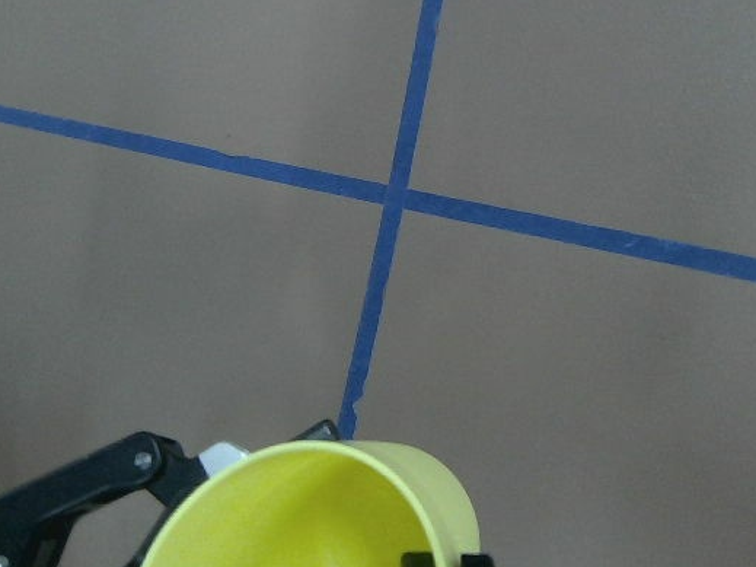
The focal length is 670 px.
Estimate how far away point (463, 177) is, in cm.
31.7
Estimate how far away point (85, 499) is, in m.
0.19
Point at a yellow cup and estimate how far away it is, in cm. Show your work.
Pixel: (303, 510)
Edge pixels: (176, 510), (472, 510)
Apparent size = 472 − 176 = 296 px
Actual size ≈ 7.8 cm
Depth = focal length × actual size / apparent size = 670 × 7.8 / 296 = 17.7 cm
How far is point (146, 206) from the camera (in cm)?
37.2
